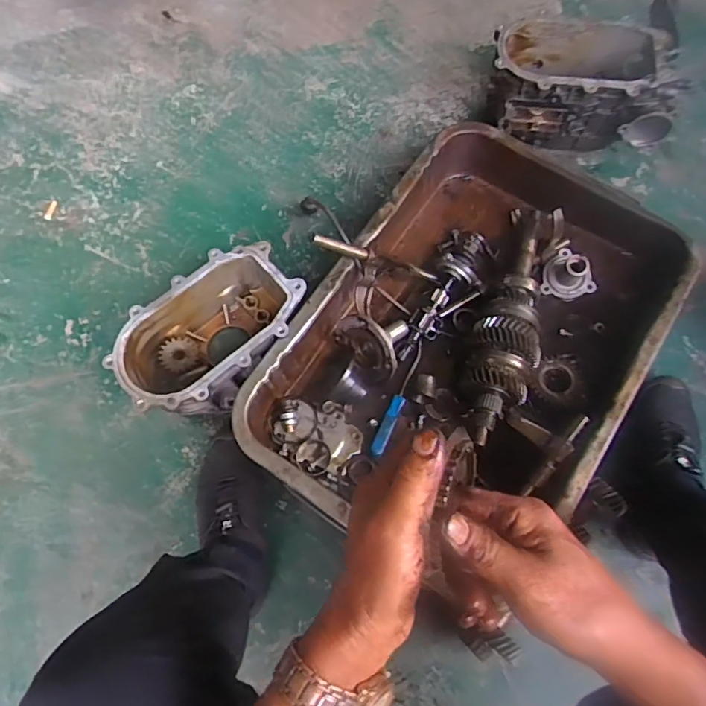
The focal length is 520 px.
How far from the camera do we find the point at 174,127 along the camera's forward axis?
0.970m

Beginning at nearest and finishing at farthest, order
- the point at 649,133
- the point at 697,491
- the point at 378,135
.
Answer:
the point at 697,491, the point at 649,133, the point at 378,135

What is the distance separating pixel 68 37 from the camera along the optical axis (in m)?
1.056

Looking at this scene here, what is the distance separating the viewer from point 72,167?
92.4 centimetres

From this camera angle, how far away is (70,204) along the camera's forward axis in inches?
35.55

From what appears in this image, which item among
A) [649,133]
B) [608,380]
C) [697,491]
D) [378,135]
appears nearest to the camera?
[697,491]

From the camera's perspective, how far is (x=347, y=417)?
0.778 m

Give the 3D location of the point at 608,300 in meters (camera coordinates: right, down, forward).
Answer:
(0.443, -0.091, 0.899)

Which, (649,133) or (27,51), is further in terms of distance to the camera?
(27,51)

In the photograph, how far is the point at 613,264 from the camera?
866 mm

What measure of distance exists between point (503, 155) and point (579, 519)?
0.689 meters

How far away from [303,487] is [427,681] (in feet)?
0.985

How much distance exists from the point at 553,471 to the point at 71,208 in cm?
87.7

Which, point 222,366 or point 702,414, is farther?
point 702,414

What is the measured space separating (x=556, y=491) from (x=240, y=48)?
3.272 ft

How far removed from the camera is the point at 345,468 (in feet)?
2.474

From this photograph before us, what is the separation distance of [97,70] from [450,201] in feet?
2.427

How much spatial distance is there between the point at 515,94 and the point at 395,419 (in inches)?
21.06

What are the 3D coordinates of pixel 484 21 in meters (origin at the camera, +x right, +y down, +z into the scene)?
(0.264, -0.666, 1.044)

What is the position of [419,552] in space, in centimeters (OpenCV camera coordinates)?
(3.5, 10.4, 26.9)

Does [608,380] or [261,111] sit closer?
[608,380]

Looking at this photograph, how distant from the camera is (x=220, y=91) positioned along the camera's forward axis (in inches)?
39.59

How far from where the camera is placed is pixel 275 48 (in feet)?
3.375
